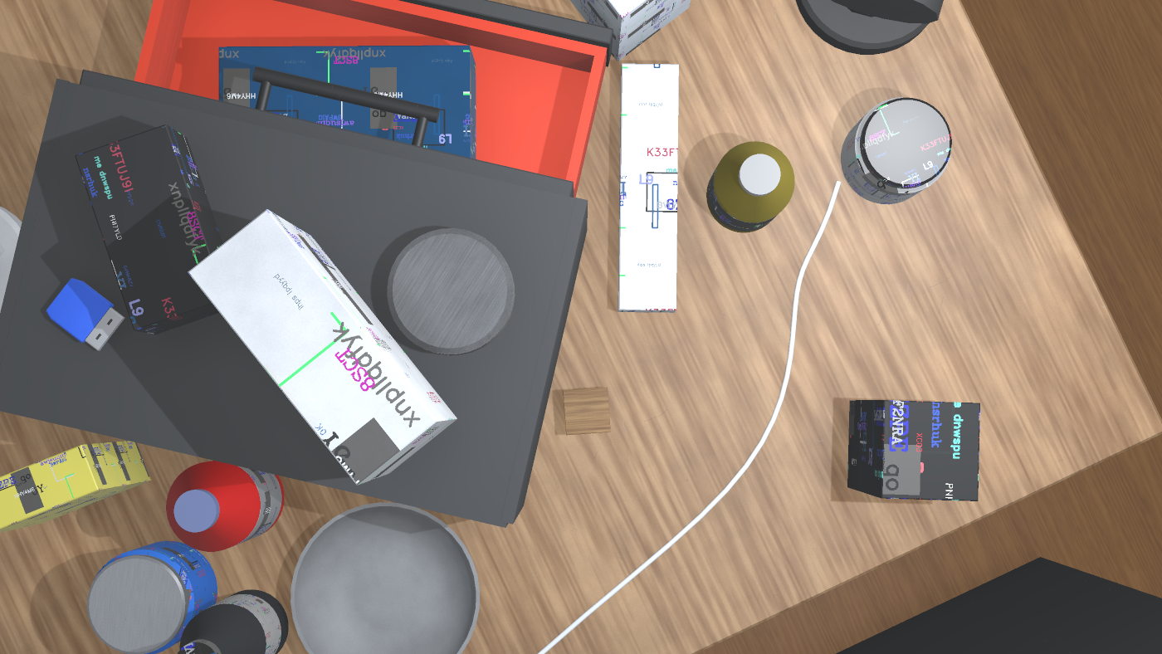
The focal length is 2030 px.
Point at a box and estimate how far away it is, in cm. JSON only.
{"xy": [648, 187], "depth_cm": 160.4}
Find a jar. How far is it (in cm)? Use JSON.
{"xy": [896, 150], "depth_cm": 153.3}
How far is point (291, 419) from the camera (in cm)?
139.3
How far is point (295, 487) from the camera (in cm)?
163.5
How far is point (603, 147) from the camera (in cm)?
164.5
